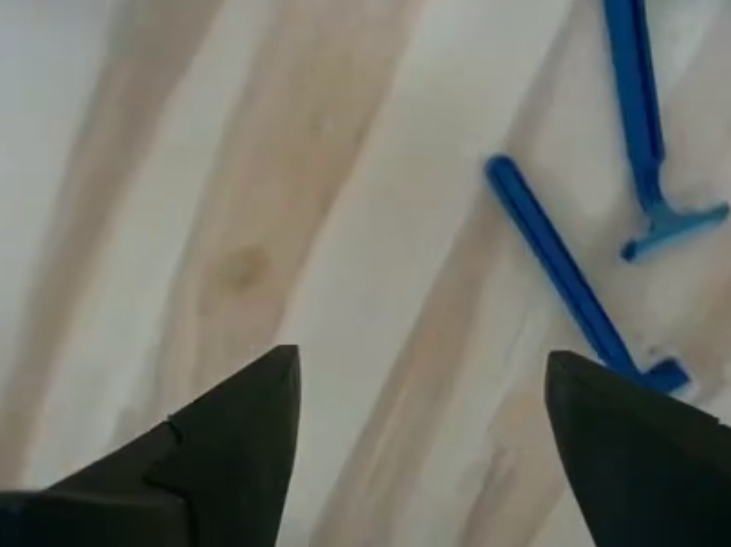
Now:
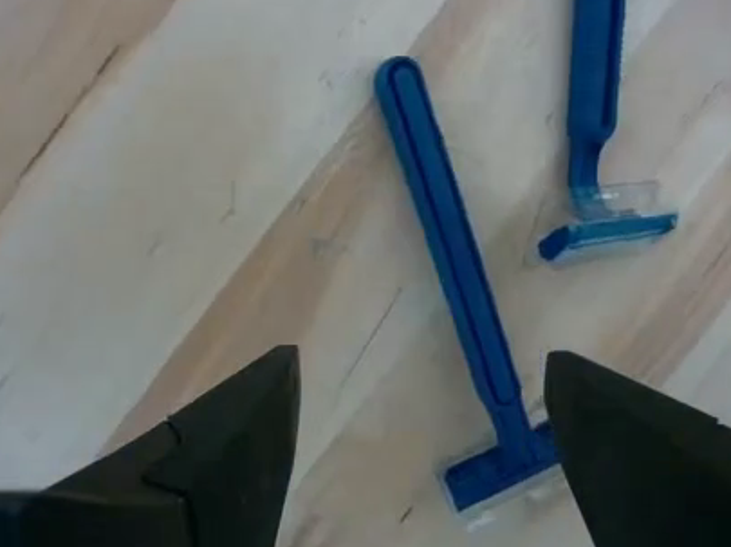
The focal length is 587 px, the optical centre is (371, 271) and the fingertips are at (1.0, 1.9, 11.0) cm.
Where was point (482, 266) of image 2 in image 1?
[581, 273]
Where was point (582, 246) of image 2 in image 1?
[653, 246]
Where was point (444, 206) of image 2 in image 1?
[546, 242]
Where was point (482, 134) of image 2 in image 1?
[567, 181]
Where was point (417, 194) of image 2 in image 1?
[527, 236]
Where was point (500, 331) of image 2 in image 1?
[603, 313]
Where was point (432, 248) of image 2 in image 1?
[544, 268]
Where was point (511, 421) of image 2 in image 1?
[624, 374]
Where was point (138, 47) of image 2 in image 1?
[341, 191]
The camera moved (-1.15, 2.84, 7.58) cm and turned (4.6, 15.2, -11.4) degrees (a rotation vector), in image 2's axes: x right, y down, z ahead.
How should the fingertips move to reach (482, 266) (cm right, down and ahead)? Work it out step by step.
Match in image 1: (581, 273)
Lens distortion: small
Without the rotation = (581, 273) rotated by (-4.6, -15.2, 11.4) degrees = (410, 343)
Parallax in y = 343 − 266 = 77 px
Pixels from centre = 343 − 271 = 72 px
Depth = (focal length × move down − pixels from centre × move ahead) / parallax = (587 × 2.84 − 72 × 7.58) / 77 = (1667.08 − 545.76) / 77 = 1121.32 / 77 = 14.6 cm
Right of the camera = (x − centre x) × depth / focal length = (482 − 371) × 14.6 / 587 = 2.8 cm
Down from the camera = (y − centre y) × depth / focal length = (266 − 271) × 14.6 / 587 = -0.1 cm
Offset = (right, down, depth) − fingertips = (2.8, -0.1, 14.6) − (1.0, 1.9, 11.0) = (1.8, -2.0, 3.6) cm
Between the fingers? no
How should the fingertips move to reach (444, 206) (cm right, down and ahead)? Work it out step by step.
Match in image 1: (546, 242)
Lens distortion: small
Without the rotation = (546, 242) rotated by (-4.6, -15.2, 11.4) degrees = (384, 308)
Parallax in y = 308 − 206 = 102 px
Pixels from centre = 308 − 271 = 37 px
Depth = (focal length × move down − pixels from centre × move ahead) / parallax = (587 × 2.84 − 37 × 7.58) / 102 = (1667.08 − 280.46) / 102 = 1386.62 / 102 = 13.6 cm
Right of the camera = (x − centre x) × depth / focal length = (444 − 371) × 13.6 / 587 = 1.7 cm
Down from the camera = (y − centre y) × depth / focal length = (206 − 271) × 13.6 / 587 = -1.5 cm
Offset = (right, down, depth) − fingertips = (1.7, -1.5, 13.6) − (1.0, 1.9, 11.0) = (0.7, -3.4, 2.6) cm
Between the fingers? no
